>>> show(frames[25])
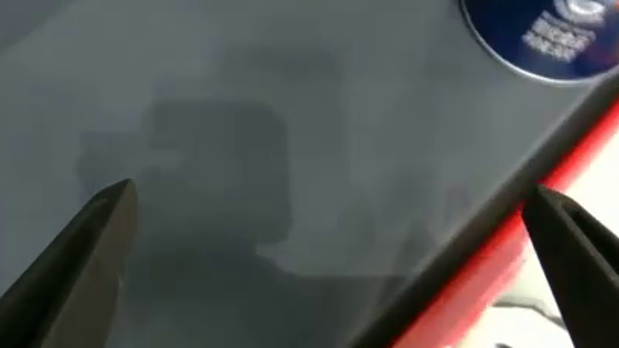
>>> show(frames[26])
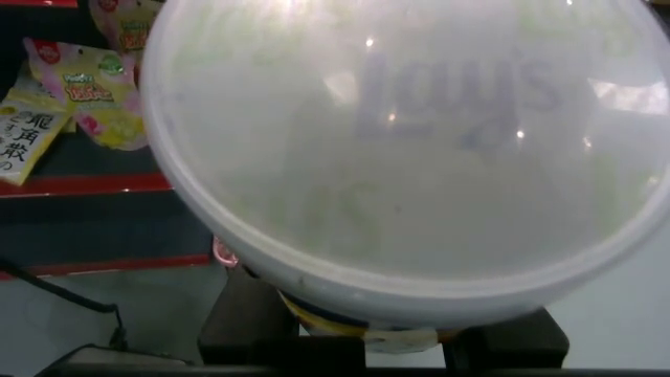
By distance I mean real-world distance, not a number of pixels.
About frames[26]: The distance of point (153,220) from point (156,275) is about 18.8 cm.
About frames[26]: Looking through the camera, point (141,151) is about 69.8 cm away.
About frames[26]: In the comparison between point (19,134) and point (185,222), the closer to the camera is point (19,134).
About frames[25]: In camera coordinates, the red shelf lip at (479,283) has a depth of 15.5 cm.
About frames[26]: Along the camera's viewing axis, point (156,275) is 108.2 cm out.
